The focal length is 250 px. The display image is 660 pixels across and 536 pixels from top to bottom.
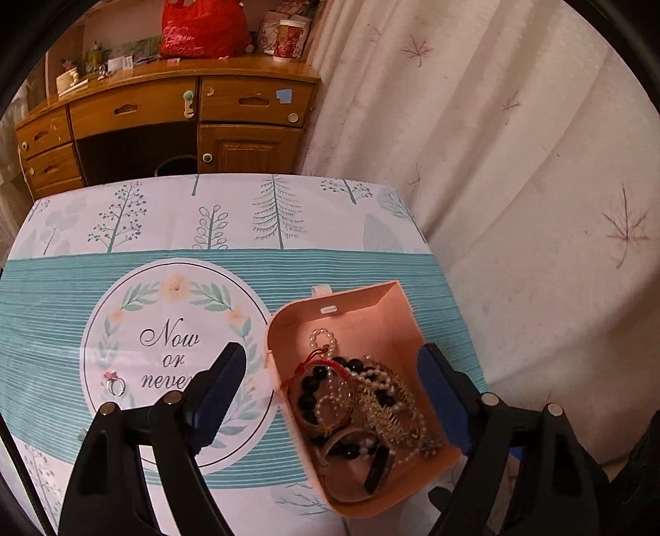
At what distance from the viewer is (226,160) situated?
2.367 feet

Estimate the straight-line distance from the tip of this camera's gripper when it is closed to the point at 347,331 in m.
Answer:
0.11

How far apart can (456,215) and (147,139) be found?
33.85 inches

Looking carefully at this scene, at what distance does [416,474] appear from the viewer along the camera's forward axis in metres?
0.16

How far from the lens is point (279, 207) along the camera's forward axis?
0.31 m

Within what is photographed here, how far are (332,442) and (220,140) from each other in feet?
2.67

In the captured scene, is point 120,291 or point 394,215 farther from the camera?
point 394,215

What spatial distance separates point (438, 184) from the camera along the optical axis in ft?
1.07

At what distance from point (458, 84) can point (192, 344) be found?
1.500ft

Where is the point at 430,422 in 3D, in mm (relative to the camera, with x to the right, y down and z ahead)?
(96, 135, 199)

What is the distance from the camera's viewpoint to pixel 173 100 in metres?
0.48

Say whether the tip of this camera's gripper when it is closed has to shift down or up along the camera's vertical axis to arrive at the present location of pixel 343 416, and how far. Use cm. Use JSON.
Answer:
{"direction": "down", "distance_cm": 7.2}

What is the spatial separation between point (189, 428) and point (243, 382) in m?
0.14

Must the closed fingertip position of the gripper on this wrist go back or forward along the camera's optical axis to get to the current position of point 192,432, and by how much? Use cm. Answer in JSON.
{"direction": "back", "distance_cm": 7.1}

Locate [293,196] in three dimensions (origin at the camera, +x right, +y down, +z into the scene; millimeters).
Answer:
(-47, -111, 326)

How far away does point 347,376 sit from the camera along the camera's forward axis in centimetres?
19.4

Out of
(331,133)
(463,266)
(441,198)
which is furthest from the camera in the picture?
(331,133)

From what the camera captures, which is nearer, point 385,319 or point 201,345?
point 201,345

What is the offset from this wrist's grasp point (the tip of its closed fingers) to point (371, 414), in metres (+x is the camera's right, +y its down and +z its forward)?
(0.032, 0.067, 0.041)

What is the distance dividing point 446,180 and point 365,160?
0.699 ft

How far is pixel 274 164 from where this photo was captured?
0.78 meters

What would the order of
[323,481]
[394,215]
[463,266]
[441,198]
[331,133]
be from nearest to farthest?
1. [323,481]
2. [463,266]
3. [441,198]
4. [394,215]
5. [331,133]

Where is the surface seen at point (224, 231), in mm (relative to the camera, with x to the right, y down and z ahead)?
(-117, -54, 264)

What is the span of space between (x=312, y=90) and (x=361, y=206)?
19.90 inches

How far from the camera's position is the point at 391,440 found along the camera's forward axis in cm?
16.5

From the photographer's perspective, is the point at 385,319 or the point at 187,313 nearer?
the point at 187,313

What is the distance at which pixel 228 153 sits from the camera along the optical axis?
27.68 inches
